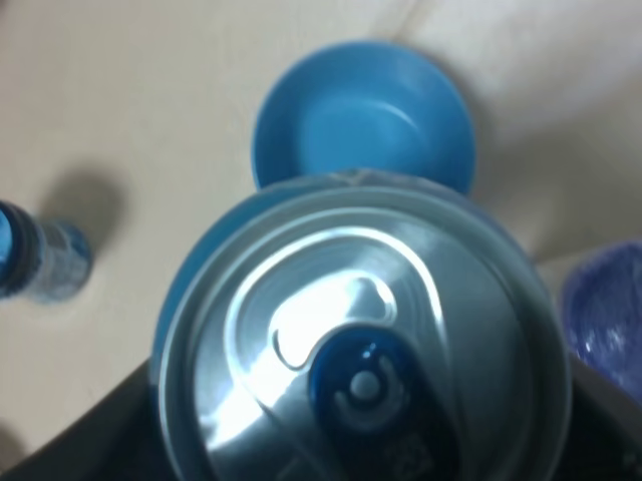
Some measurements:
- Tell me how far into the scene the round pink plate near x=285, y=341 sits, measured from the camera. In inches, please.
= not in this picture
- How far does the bowl near x=363, y=112 lie from the point of view of this shot? In inches, please.
= 14.1
- How much is the distance from the spot at x=234, y=169 to the spot at x=183, y=165? In inches, please.
= 1.2
- Of the two, the spot at x=384, y=434 and the spot at x=309, y=78, which is closest to the camera?
= spot at x=384, y=434
